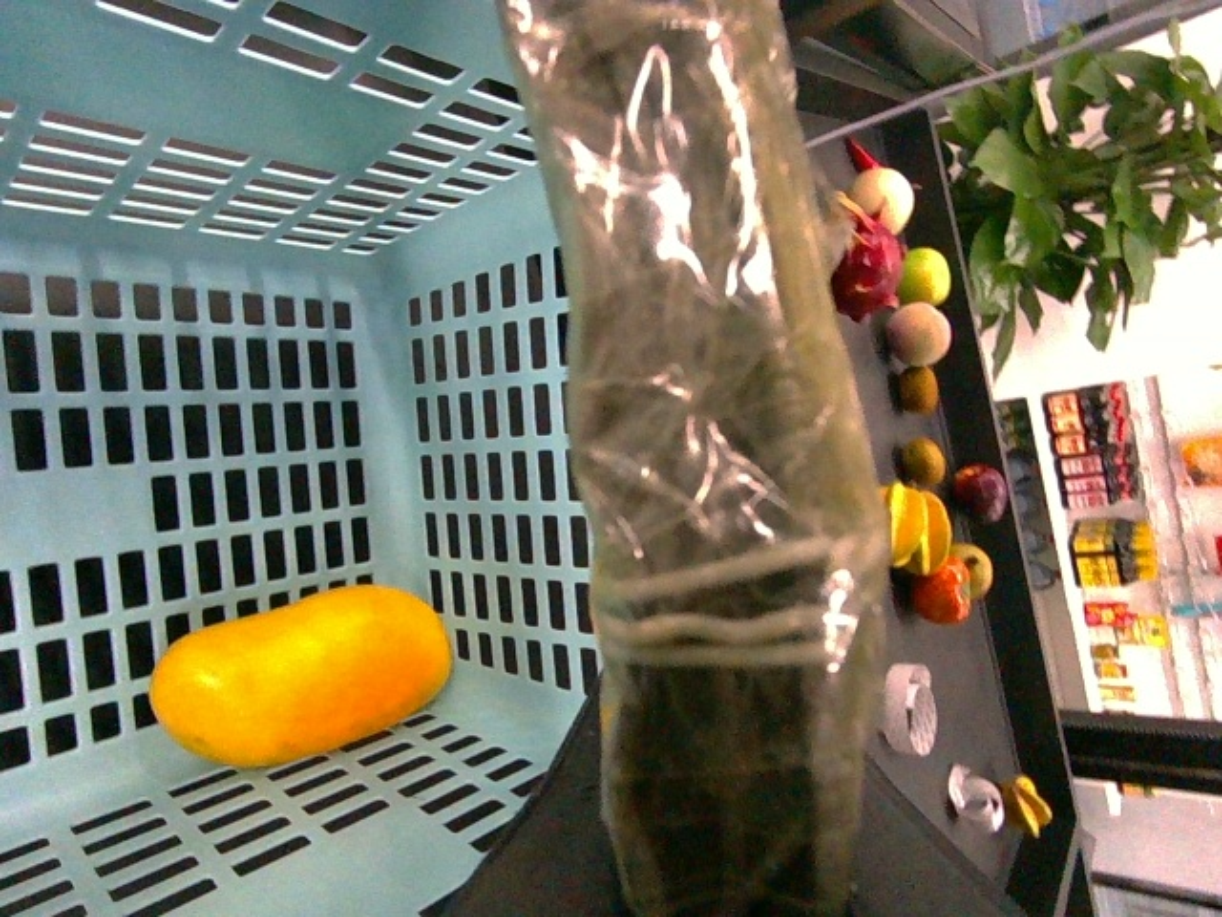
How wide does the yellow-orange mango at 300,671 measure?
Answer: 2 inches.
How far do you reckon the yellow-orange mango at 300,671 is from the basket at 191,383?
Answer: 5 inches.
